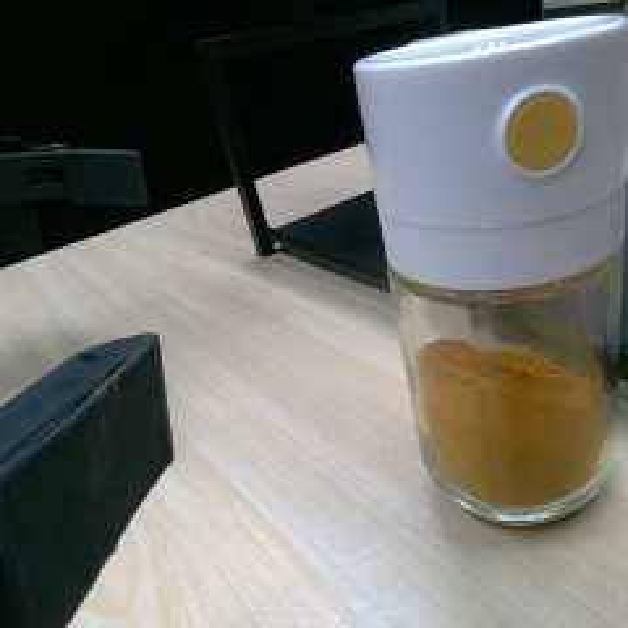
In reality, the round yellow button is 1.5 cm wide.
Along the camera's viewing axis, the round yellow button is 10.7 cm out.
